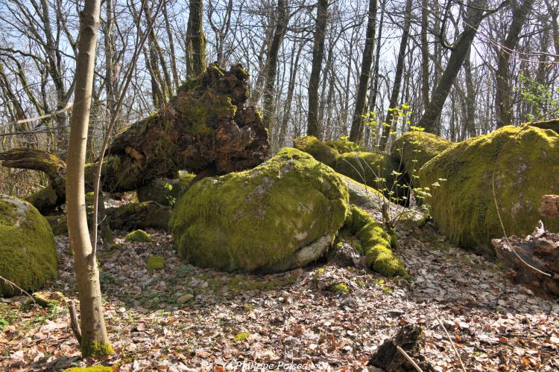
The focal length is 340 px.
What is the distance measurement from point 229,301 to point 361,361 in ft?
6.05

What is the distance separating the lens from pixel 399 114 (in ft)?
18.1

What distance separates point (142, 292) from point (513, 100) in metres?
14.8

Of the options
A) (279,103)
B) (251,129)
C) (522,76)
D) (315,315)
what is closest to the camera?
(315,315)

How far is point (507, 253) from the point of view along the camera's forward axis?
159 inches

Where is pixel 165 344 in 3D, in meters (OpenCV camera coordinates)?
(-1.04, 1.45, 3.13)

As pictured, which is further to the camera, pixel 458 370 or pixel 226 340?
pixel 226 340

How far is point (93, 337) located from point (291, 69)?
19053 millimetres

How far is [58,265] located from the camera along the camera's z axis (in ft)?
15.7

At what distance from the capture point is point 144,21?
9367mm

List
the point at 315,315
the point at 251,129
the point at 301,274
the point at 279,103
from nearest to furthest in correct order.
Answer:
the point at 315,315 < the point at 301,274 < the point at 251,129 < the point at 279,103

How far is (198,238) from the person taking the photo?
5301 mm

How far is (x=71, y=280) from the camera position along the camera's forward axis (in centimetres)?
448

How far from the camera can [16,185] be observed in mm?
9352

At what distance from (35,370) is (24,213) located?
2918 mm

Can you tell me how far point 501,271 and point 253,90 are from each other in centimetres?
934

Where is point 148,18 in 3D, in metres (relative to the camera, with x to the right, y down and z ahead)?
(-3.00, -3.86, 7.85)

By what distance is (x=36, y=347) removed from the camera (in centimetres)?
299

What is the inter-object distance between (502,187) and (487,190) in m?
0.21

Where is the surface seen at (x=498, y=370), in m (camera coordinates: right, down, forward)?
(1.73, 1.46, 2.71)

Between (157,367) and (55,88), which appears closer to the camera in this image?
(157,367)

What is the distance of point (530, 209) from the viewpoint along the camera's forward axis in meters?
5.13
